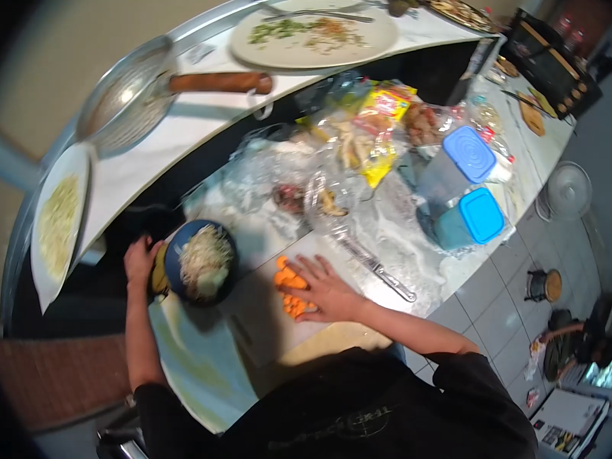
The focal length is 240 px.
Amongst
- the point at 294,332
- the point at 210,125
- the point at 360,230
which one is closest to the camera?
the point at 210,125

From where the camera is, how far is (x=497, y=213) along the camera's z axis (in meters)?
0.346

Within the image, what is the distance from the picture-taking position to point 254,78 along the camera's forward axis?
0.160 m

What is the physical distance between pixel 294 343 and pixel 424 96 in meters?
0.751

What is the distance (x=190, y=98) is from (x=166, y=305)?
49.3 centimetres

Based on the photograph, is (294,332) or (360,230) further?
(360,230)

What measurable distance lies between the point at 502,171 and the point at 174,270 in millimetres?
885

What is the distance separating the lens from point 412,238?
0.503 m

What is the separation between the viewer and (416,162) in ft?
1.797

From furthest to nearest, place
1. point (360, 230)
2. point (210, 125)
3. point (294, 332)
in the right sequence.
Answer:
point (360, 230) → point (294, 332) → point (210, 125)

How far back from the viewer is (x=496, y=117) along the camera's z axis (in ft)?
1.633

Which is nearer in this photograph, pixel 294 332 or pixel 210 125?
pixel 210 125

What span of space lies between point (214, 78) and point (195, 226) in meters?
0.433

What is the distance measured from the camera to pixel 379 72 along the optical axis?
59.8 centimetres

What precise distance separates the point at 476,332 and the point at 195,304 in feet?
5.350

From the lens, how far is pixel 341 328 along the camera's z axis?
473 millimetres

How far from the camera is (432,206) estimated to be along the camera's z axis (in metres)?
0.511

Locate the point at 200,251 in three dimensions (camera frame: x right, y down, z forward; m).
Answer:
(-0.241, 0.049, 0.498)

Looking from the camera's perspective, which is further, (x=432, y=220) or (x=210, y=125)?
(x=432, y=220)

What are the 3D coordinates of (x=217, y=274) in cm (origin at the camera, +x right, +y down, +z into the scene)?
(-18.8, 9.6, 47.0)

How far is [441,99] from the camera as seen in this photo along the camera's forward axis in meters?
0.537

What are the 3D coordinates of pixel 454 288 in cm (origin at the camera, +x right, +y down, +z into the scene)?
(34.8, 14.2, 46.7)

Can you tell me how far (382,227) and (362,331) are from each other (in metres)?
0.237
